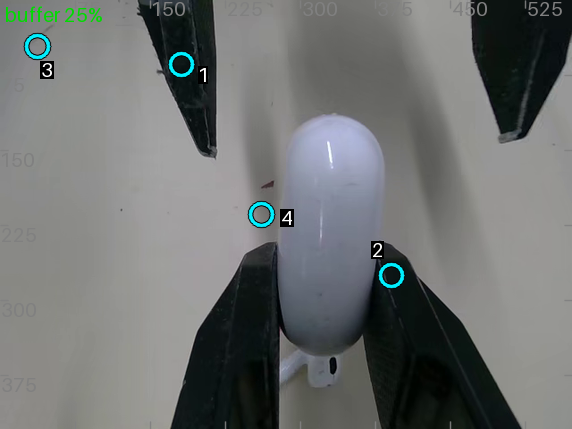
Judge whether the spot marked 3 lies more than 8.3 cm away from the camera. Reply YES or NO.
YES
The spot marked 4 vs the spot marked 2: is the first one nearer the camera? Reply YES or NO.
NO
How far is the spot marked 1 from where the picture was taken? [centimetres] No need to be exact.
8 cm
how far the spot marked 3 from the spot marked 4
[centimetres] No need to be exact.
15 cm
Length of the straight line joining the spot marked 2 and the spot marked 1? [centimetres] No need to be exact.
7 cm
